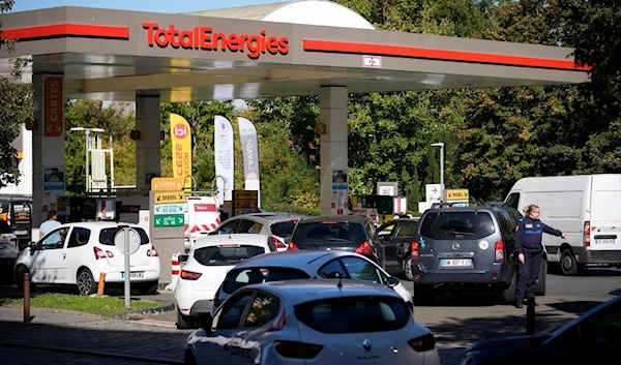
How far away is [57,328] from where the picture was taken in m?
19.0

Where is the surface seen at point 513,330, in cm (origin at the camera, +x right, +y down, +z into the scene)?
(298, 217, 1656)

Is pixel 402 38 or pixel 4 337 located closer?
pixel 4 337

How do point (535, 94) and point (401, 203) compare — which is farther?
point (535, 94)

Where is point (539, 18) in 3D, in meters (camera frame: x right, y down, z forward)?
(11.23, -8.06, 55.47)

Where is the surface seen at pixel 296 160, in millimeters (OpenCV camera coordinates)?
(-866, -1348, 70188)

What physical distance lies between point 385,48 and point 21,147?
49166 mm

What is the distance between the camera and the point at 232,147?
46125 mm

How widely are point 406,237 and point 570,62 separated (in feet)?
40.4

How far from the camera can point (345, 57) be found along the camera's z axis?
105ft

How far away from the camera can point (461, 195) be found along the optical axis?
38.4 metres

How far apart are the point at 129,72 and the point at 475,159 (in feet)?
90.6

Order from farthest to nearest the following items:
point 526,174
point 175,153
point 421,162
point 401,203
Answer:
point 421,162, point 526,174, point 175,153, point 401,203

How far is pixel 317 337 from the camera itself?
9219 millimetres

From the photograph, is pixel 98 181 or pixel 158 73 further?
pixel 98 181

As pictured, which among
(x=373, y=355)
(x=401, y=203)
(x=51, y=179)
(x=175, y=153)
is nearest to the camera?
(x=373, y=355)

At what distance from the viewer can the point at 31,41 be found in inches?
1118

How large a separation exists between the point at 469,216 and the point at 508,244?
2.83 ft

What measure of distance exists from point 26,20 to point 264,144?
41930 millimetres

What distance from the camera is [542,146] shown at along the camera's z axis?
54.4m

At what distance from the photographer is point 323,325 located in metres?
9.35

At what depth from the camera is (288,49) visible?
3119cm

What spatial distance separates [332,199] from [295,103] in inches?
1149
